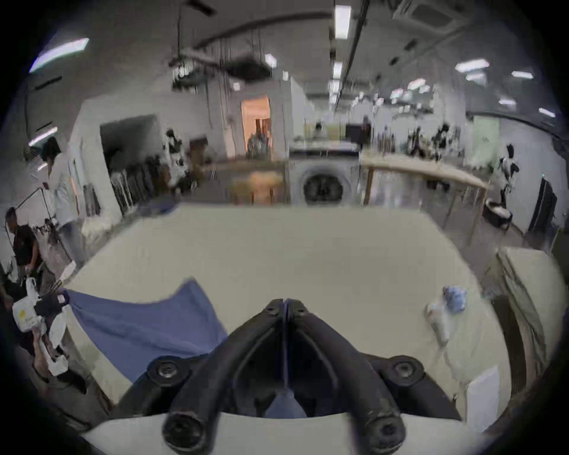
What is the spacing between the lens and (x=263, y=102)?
504.2 cm

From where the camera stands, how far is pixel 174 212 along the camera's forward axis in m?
1.060

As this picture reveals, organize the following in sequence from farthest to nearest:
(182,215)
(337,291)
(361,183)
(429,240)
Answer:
(361,183) > (182,215) > (429,240) > (337,291)

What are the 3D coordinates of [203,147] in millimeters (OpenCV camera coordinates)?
(-2734, -2712, 4856)

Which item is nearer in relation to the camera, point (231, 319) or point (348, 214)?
point (231, 319)

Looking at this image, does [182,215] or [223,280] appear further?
[182,215]

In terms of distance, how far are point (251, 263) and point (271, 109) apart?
20.780 ft

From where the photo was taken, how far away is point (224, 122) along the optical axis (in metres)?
5.077

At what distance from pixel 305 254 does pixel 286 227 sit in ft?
0.711

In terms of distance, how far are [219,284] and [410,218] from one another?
979mm

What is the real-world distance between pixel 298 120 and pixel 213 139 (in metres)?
3.338

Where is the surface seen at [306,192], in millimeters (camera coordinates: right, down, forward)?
(200, -313, 1474)

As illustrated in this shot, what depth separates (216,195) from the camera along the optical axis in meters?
3.079

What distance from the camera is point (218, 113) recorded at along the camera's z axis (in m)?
4.832

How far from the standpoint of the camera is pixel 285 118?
5217 mm

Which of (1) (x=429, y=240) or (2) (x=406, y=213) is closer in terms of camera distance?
(1) (x=429, y=240)

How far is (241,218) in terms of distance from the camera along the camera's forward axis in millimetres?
907

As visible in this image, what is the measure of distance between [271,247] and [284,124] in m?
6.015

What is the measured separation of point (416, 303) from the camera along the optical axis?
366 mm

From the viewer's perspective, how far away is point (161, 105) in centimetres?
320.2

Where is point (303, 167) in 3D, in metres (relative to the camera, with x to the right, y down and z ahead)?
(0.159, -0.497, 1.335)

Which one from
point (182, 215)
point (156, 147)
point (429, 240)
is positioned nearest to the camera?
point (429, 240)

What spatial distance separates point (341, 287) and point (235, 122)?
22.765 ft
